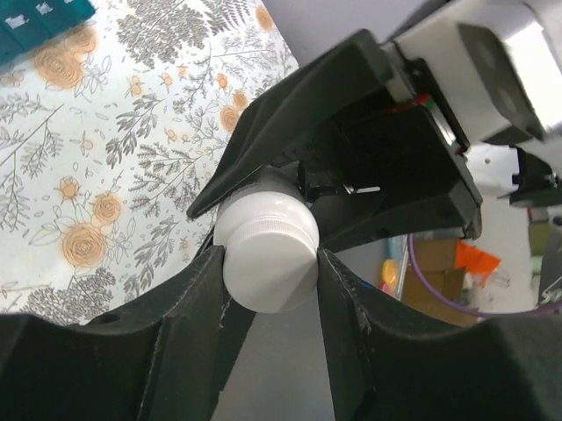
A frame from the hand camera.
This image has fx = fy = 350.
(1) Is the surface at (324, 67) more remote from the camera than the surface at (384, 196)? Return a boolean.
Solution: false
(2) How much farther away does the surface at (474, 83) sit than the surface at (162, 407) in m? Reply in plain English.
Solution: My estimate is 0.063 metres.
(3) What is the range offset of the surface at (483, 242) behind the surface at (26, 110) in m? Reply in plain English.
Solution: It's 2.156 metres deeper.
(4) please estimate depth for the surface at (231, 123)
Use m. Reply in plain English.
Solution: About 0.486 metres from the camera.
